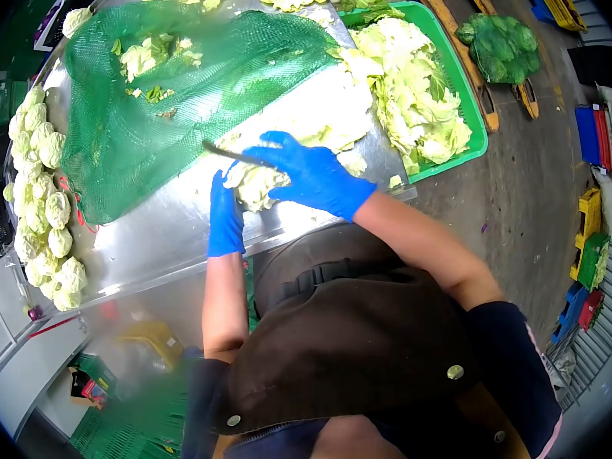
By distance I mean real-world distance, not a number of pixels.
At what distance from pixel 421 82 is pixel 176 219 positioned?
2.201 feet

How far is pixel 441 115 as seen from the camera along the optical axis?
1.511ft

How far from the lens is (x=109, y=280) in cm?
61.7

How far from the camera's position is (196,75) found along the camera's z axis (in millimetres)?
393

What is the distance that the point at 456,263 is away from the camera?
0.254 metres

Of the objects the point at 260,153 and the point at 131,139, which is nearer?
the point at 260,153

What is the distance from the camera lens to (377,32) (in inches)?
20.81

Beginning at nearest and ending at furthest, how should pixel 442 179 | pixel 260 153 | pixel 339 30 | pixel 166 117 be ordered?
pixel 260 153
pixel 339 30
pixel 166 117
pixel 442 179

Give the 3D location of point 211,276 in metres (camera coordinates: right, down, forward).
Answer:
(-0.147, 0.073, 0.342)

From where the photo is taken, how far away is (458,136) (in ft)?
1.902

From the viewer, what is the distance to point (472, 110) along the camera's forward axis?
1.883 feet

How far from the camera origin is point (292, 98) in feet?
1.389

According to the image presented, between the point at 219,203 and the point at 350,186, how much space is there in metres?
0.194

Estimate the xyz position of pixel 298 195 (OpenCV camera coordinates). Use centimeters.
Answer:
(-1.0, -4.6, 31.3)

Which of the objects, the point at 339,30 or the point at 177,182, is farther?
the point at 177,182

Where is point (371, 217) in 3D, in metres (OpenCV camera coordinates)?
(0.083, -0.015, 0.294)

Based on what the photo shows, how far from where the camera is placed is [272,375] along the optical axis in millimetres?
185

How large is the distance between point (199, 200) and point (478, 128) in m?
0.882

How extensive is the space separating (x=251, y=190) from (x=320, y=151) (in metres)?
0.124

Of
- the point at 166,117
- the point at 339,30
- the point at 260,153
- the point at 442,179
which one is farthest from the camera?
the point at 442,179

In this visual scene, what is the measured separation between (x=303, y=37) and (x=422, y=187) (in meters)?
1.081

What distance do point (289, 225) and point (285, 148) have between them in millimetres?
217

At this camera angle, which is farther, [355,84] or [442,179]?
[442,179]
